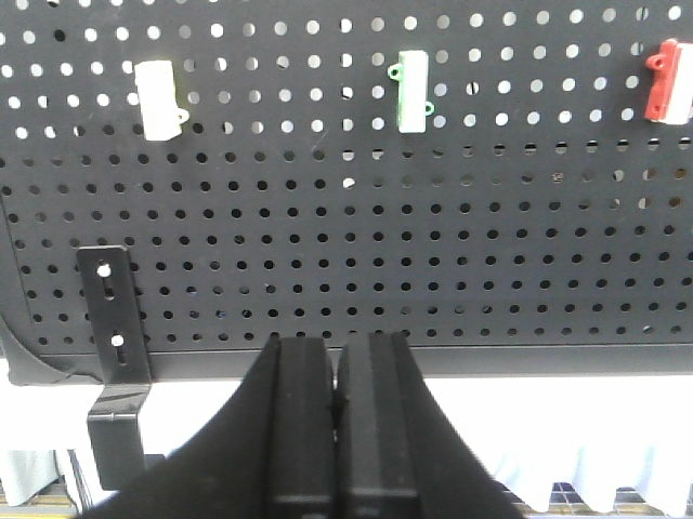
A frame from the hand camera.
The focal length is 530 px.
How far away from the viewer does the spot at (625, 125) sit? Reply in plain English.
Roughly 0.288 metres from the viewpoint.
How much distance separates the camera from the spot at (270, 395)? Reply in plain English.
It's 0.089 metres away.
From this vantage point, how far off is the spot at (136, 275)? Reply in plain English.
The spot at (136, 275) sits about 0.324 metres away.
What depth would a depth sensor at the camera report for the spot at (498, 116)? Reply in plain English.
Maybe 0.288 metres.
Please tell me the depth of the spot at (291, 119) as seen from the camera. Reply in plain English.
Close to 0.288 metres.
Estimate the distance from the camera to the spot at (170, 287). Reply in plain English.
I'd say 0.326 metres.
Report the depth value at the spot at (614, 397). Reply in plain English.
The spot at (614, 397) sits about 0.330 metres away.
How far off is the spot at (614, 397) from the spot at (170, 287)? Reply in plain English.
Around 0.279 metres, point to point.
